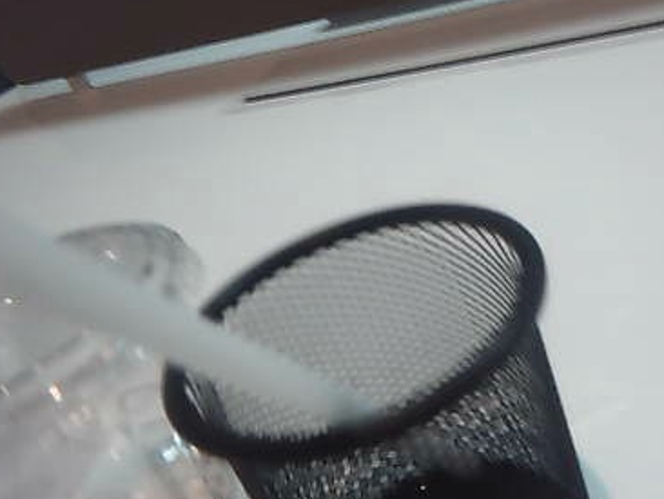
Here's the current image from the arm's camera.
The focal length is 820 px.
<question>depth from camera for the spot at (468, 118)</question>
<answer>0.526 m</answer>
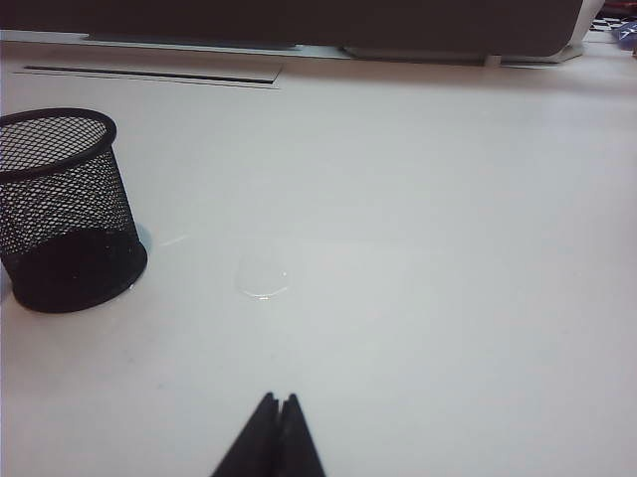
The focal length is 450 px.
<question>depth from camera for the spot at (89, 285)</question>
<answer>0.282 m</answer>
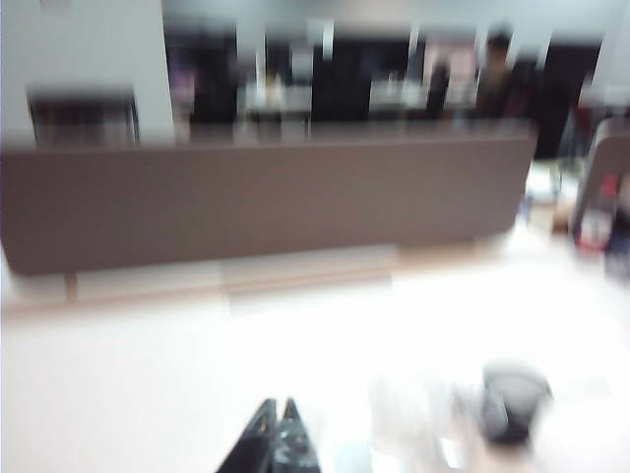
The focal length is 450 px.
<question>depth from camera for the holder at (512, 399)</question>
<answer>0.617 m</answer>
